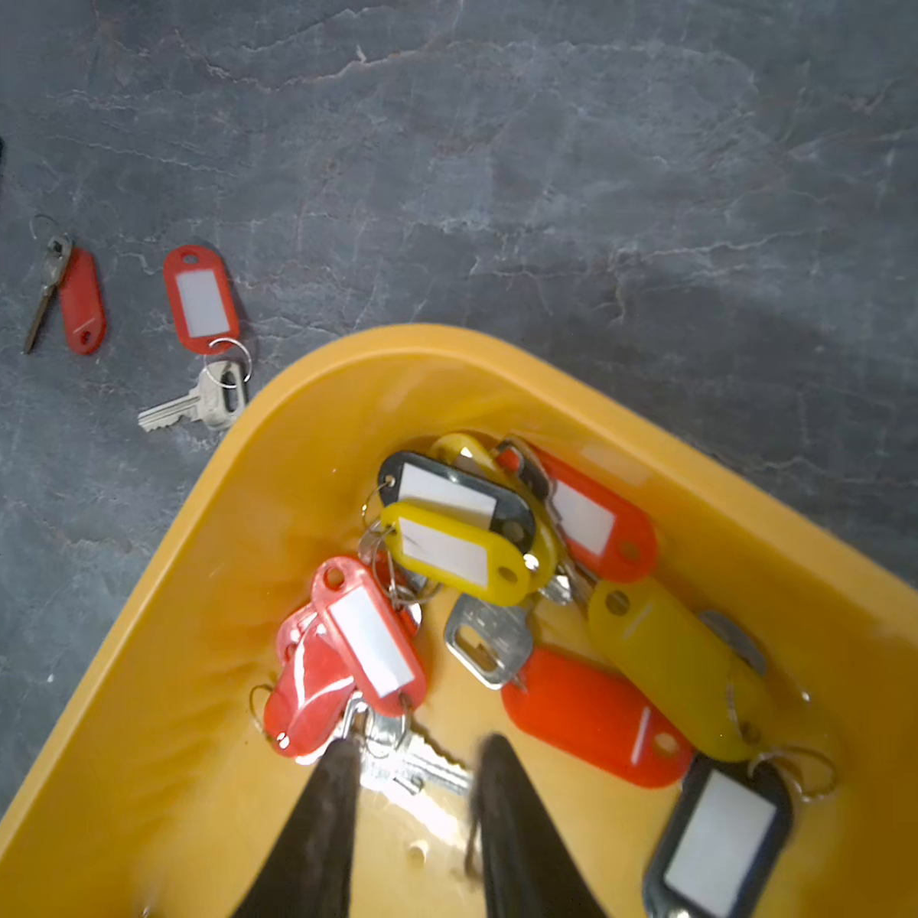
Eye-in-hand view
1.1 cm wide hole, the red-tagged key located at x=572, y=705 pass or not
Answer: No
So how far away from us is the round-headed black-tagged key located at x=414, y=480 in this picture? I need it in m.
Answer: 0.148 m, roughly.
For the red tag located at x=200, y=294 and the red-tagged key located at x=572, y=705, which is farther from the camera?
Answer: The red tag, by depth.
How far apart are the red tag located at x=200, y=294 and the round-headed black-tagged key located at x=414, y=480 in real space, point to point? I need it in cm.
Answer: Straight line: 11.5 cm.
